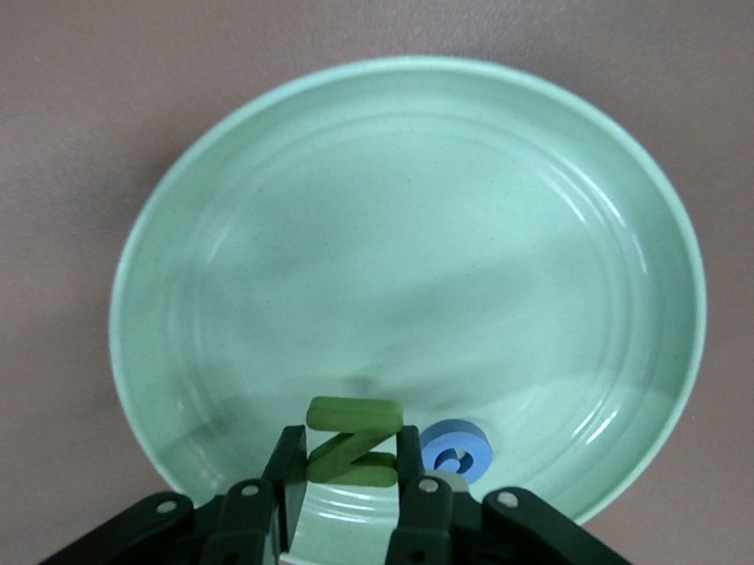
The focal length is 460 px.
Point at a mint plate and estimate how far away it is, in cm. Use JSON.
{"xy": [236, 190], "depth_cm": 14.8}
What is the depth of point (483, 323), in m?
0.174
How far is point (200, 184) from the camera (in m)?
0.137
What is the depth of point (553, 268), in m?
0.165
